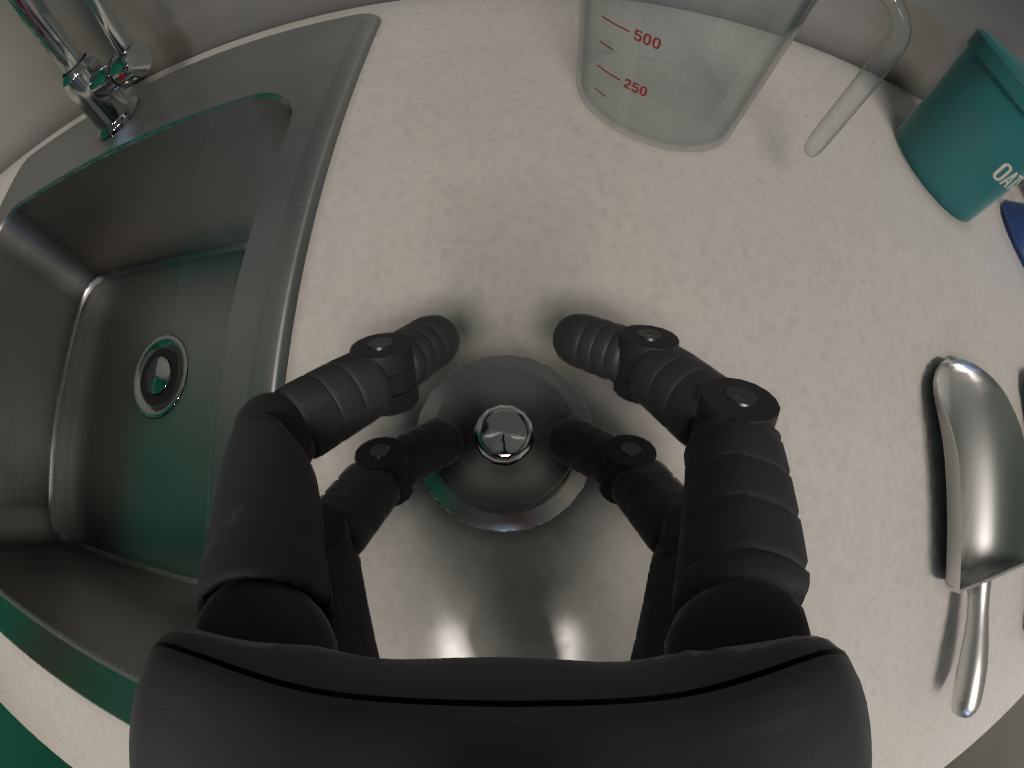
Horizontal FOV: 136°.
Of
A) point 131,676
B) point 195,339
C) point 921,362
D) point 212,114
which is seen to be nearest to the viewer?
point 131,676

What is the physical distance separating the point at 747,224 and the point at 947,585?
0.23 m

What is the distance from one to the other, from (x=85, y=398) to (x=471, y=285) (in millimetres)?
525

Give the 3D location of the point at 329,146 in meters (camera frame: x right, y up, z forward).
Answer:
(-0.101, 0.132, 0.200)

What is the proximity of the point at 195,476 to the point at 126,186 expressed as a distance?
28.8 cm

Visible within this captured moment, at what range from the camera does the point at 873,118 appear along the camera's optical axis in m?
0.23

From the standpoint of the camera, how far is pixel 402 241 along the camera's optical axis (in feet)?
0.61

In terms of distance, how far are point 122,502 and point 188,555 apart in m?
0.11

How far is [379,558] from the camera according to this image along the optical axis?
15.2 centimetres

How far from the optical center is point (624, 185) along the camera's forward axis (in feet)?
0.64

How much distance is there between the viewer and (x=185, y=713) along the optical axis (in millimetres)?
22

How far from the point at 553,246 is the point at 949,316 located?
27.7cm

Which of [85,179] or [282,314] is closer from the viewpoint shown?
[282,314]

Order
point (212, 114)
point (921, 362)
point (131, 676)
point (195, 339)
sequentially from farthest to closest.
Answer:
point (195, 339), point (212, 114), point (921, 362), point (131, 676)

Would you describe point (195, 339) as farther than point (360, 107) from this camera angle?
Yes

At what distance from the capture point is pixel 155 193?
0.28 m

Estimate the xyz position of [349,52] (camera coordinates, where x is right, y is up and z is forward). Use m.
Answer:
(-0.114, 0.232, 0.225)

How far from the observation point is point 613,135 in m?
0.20

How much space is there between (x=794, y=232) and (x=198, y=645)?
10.58 inches

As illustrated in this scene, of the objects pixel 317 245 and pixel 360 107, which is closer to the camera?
pixel 317 245

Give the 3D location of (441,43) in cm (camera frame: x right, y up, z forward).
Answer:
(-4.8, 23.3, 22.9)

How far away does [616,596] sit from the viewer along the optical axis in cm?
14.9

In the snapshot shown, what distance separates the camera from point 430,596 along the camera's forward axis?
0.15 m
